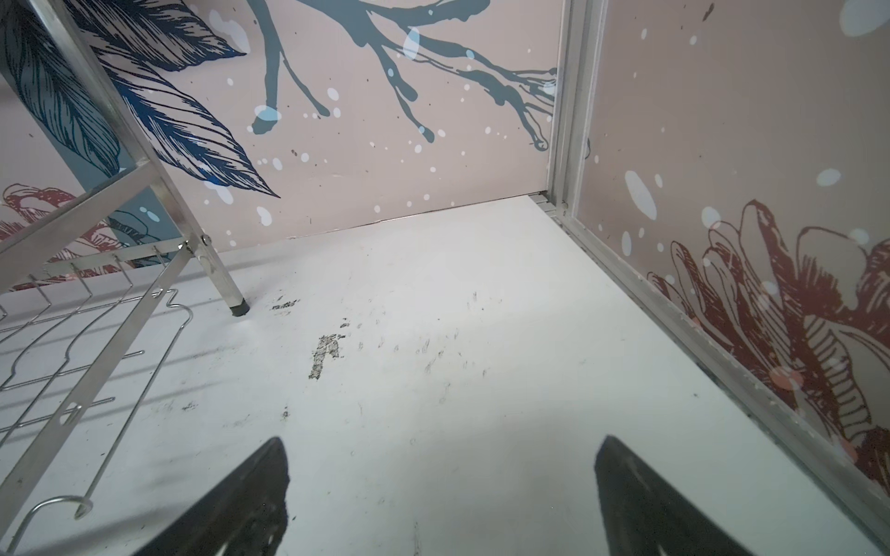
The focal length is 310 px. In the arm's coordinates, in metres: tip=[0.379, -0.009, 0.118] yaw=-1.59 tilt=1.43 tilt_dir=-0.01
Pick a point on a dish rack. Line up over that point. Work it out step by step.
Dish rack: at (94, 201)
Going straight down, the gripper lands: below the picture
Gap right in the picture: about -0.201 m
Gap up in the picture: about 0.127 m
Picture right, in the arm's axes = (cos(yaw), sin(yaw)) = (cos(-1.59), sin(-1.59)) = (-0.019, -1.000)
Picture up, in the arm's axes = (-sin(yaw), cos(yaw)) = (1.000, -0.019)
Move = gap right * picture right + gap up * picture up = -0.201 * (-0.019, -1.000) + 0.127 * (1.000, -0.019) = (0.131, 0.199) m
Target = tip + move = (0.379, -0.009) + (0.131, 0.199) = (0.510, 0.190) m
Distance to move = sqrt(0.131^2 + 0.199^2) = 0.238 m
Lined up before moving (within 0.02 m)? 0.238 >= 0.02, so no
